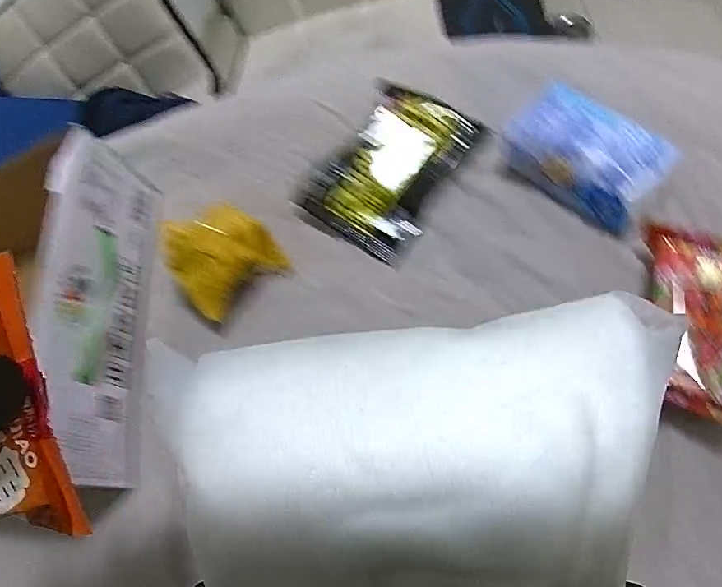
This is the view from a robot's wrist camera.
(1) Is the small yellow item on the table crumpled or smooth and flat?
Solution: The yellow item looks crumpled.
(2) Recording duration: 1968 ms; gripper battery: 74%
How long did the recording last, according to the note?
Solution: The recording lasted 1968 ms.
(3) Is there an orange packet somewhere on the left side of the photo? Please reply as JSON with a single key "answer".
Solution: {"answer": "yes"}
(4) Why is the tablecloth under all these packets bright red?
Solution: It isn't red; it's grey.
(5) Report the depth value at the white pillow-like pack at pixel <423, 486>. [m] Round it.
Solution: 0.07 meters
